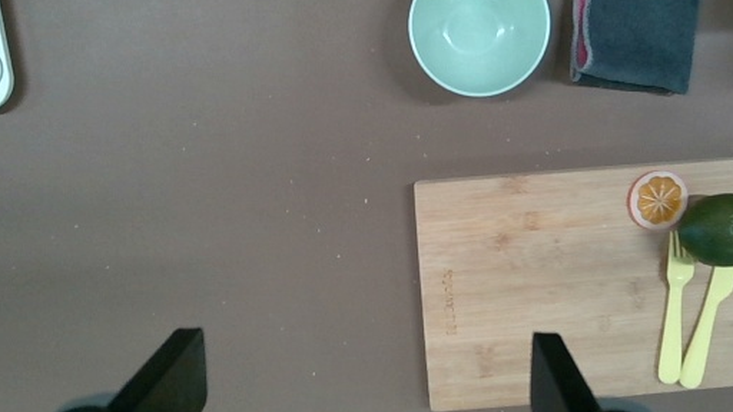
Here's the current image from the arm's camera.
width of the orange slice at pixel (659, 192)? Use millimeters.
My estimate is 56mm.

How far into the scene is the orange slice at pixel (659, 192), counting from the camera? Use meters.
The orange slice at pixel (659, 192) sits about 0.530m away.

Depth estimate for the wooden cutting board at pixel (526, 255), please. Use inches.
Around 21.3in.

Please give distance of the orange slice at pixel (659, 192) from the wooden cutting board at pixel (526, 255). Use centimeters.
Roughly 14.1cm in a straight line.

